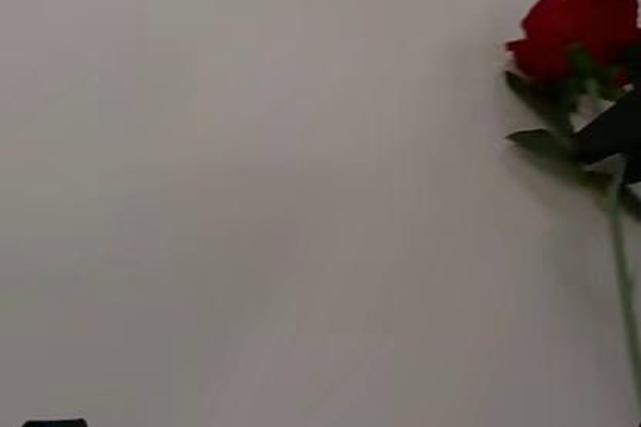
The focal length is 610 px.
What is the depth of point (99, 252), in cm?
29.2
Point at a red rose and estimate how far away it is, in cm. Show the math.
Location: (604, 22)
Opposite edges: (509, 48), (637, 12)
Apparent size = sqrt((637 - 509)^2 + (48 - 12)^2) = 133 px
Physical size ≈ 8.7 cm
Depth = focal length * physical size / apparent size = 610 * 8.7 / 133 = 39.9 cm
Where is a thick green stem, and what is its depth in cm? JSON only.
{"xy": [624, 282], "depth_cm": 35.4}
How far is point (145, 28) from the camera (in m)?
0.379
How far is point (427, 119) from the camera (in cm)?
39.7
